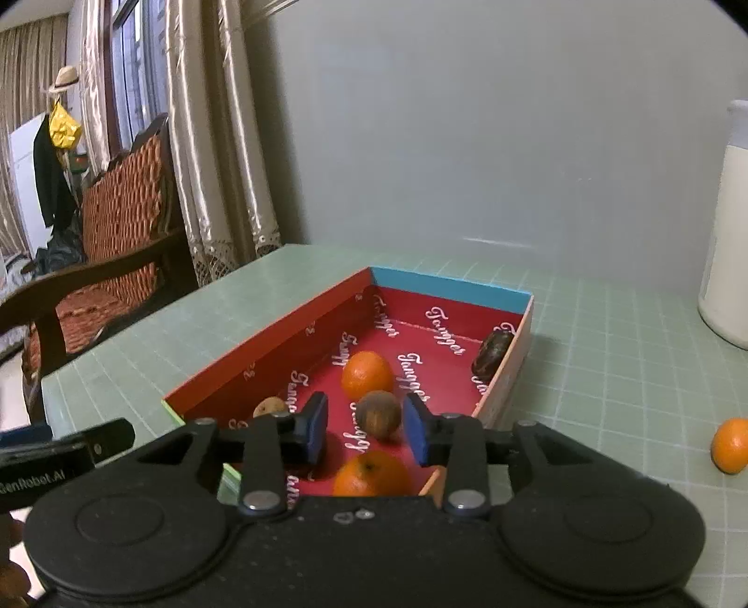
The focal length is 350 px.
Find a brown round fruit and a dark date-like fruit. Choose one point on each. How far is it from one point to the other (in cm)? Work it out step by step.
Brown round fruit: pixel (377, 415), depth: about 21.4 cm
Dark date-like fruit: pixel (494, 351), depth: about 24.1 cm
Offset across the image: about 9.3 cm
Depth offset = 24.1 - 21.4 = 2.7 cm
Distance = sqrt(offset across the image^2 + depth offset^2) = sqrt(9.3^2 + 2.7^2) = 9.7 cm
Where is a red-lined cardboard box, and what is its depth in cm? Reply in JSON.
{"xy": [276, 337], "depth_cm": 26.6}
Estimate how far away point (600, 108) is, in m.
0.310
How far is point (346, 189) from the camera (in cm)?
61.8
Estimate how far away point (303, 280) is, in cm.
49.2
